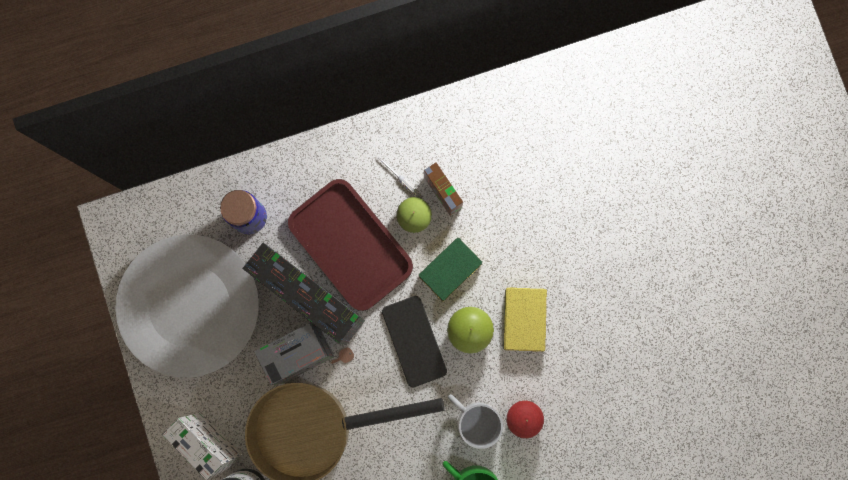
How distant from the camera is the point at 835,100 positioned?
2008 millimetres

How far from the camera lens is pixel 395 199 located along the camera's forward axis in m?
1.988

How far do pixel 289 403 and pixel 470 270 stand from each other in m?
0.394

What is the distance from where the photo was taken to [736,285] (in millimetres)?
1971

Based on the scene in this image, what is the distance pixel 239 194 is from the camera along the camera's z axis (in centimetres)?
185.7

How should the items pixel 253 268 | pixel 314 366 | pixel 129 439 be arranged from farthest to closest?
pixel 129 439, pixel 314 366, pixel 253 268

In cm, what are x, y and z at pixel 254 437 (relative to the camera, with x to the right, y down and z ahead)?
(-29.3, 34.1, 191.6)

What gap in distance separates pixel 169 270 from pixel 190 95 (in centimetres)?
31.2

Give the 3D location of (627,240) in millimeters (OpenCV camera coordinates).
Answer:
(364, 1, 1980)

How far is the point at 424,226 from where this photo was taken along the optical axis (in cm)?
194.1

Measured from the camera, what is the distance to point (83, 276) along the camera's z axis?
2.814m

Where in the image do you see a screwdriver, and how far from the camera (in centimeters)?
(404, 181), 198.0 centimeters

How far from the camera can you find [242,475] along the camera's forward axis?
72.07 inches

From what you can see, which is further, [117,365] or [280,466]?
[117,365]

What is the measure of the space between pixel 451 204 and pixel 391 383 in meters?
0.333

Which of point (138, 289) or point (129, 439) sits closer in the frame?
point (138, 289)

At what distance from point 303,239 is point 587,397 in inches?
22.63

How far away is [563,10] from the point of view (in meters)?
2.191

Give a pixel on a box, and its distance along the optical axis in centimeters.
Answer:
(202,445), 175.3 centimeters
